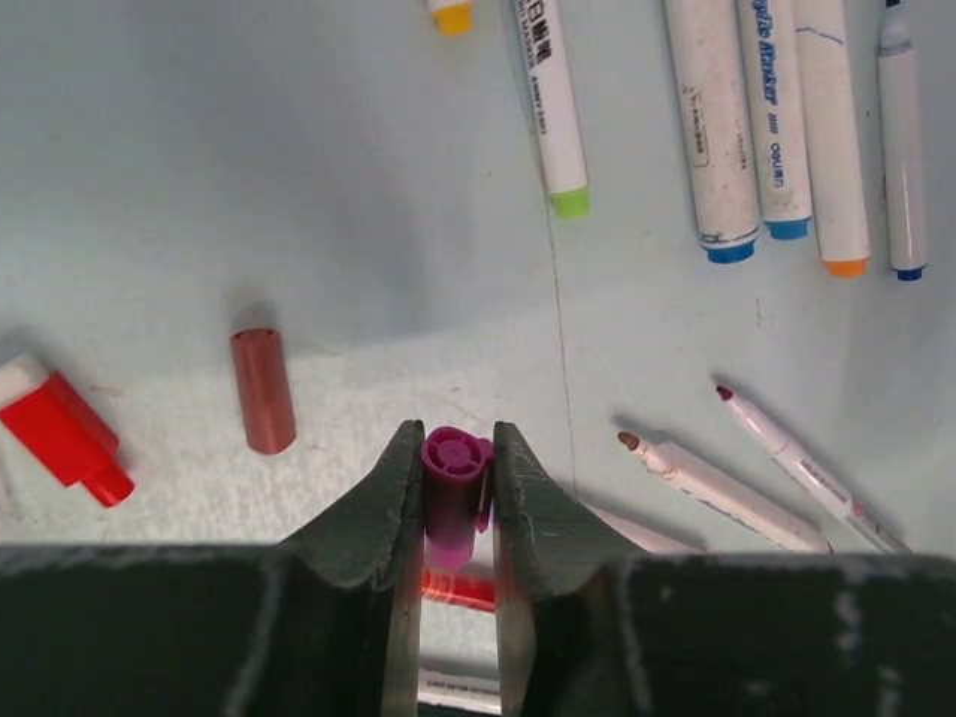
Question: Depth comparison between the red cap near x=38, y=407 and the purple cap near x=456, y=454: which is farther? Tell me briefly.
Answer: Looks like the red cap.

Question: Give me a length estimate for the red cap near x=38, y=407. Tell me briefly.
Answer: Somewhere around 4.0 cm.

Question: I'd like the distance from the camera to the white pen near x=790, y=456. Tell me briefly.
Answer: Roughly 22.6 cm.

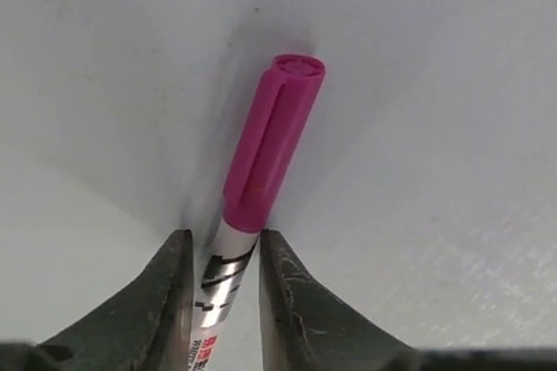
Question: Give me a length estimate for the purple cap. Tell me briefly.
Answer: Somewhere around 4.3 cm.

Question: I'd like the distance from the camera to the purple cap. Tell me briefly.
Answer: Roughly 12.3 cm.

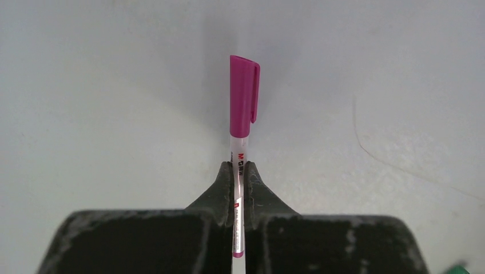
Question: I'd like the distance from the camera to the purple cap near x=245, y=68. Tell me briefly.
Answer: Roughly 11.6 cm.

